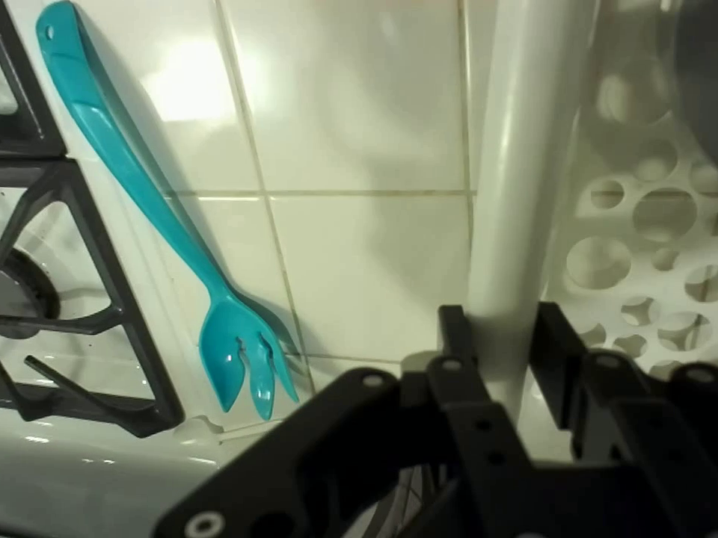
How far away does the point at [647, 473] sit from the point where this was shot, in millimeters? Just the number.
82
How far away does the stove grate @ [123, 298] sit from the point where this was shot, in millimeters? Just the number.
398
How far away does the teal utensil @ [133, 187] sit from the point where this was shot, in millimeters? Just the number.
311
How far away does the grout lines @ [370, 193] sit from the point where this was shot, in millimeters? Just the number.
287
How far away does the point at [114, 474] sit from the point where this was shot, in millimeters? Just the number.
500
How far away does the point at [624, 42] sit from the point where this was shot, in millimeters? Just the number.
207
